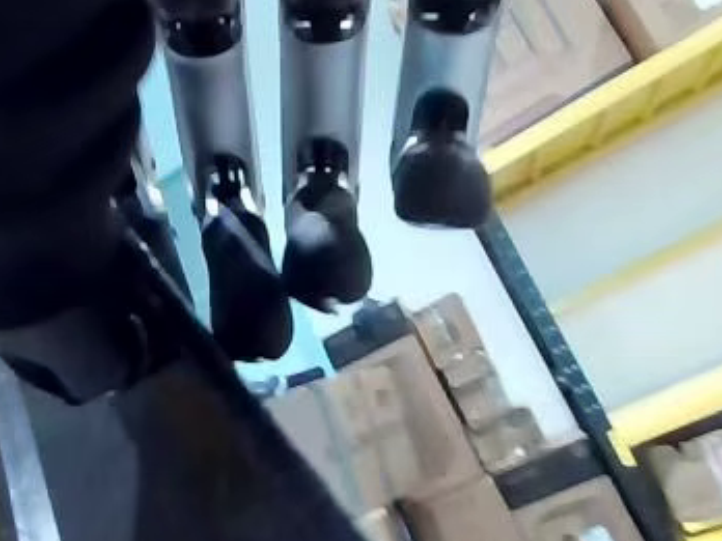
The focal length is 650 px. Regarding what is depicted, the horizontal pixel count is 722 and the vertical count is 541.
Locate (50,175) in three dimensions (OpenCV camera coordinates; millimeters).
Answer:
(-29, -9, 60)

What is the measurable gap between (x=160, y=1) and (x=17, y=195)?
0.237 feet

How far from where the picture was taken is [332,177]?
0.484 ft

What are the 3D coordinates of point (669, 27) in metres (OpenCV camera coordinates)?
(0.524, -0.412, 1.337)

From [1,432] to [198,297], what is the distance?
0.171 feet

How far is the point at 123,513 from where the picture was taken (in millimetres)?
97

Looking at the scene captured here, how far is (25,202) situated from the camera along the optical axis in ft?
0.20

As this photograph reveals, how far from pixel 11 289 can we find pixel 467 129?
0.343ft

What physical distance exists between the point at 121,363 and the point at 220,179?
0.07m

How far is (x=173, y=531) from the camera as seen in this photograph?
0.298 ft

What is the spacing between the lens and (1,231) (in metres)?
0.06

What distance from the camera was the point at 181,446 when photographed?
10.0 cm

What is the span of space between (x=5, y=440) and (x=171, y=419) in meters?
0.05

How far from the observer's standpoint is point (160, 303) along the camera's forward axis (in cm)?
10.5

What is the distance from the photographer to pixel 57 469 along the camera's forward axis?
109 mm

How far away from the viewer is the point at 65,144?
5.9 centimetres

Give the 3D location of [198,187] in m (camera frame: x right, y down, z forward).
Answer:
(-0.037, -0.019, 0.149)
